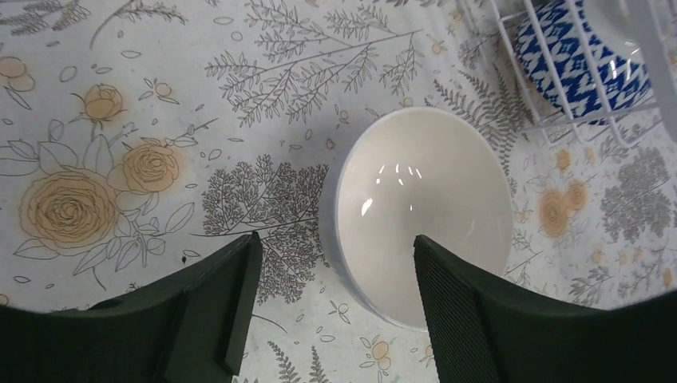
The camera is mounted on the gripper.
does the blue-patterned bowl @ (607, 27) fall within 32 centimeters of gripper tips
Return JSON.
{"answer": true}
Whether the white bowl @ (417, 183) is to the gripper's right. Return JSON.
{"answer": true}
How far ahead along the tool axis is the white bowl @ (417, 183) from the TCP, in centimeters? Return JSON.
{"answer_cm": 7.3}
